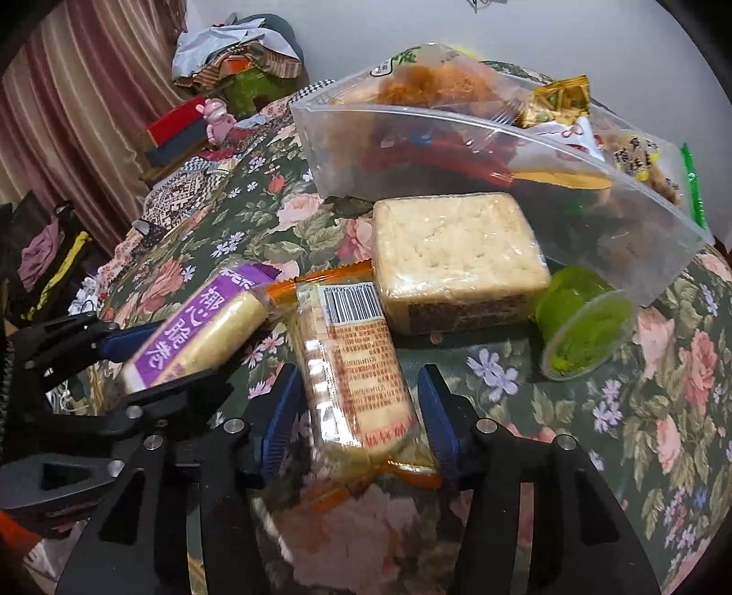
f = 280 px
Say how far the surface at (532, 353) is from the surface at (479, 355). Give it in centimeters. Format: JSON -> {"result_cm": 2.9}
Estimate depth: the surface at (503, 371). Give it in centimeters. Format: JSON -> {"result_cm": 11.7}
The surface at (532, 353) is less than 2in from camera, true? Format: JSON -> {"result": false}
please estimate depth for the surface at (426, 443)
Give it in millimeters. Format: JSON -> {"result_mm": 91}
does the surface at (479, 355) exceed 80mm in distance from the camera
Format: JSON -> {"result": true}
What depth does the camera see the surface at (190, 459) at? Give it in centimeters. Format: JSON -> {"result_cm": 6.1}
